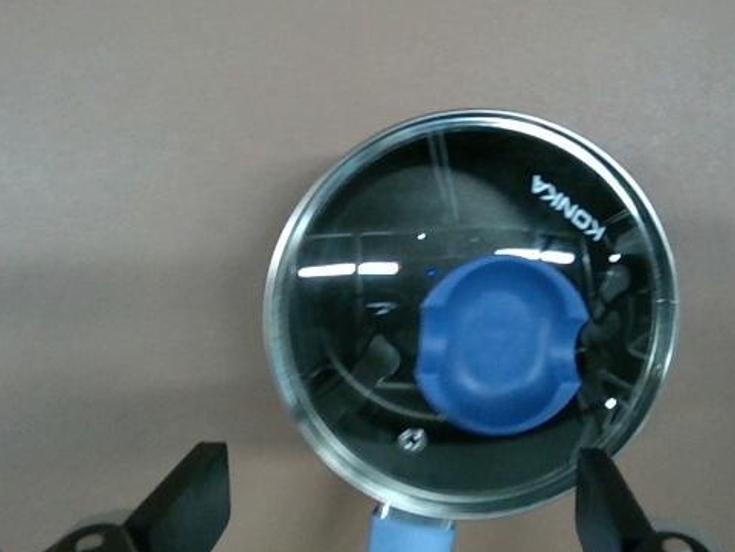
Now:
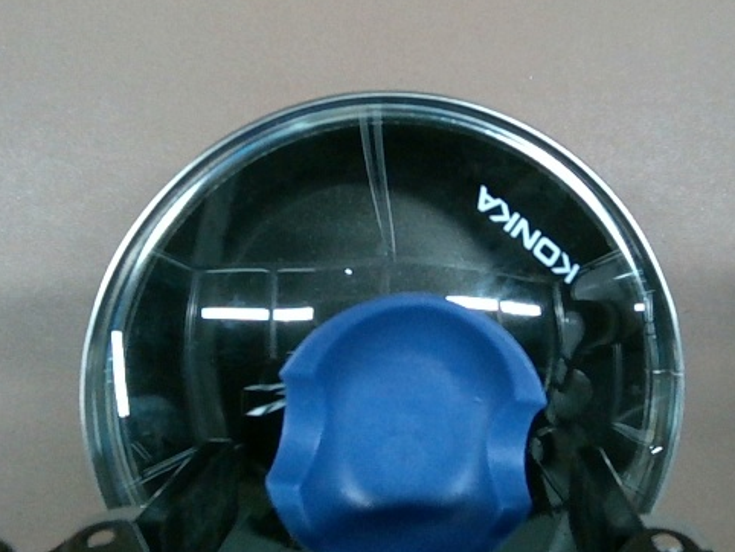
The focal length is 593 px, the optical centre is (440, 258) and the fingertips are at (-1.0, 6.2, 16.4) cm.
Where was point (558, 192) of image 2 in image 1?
[588, 176]
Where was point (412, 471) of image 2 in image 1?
[505, 366]
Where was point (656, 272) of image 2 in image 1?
[658, 231]
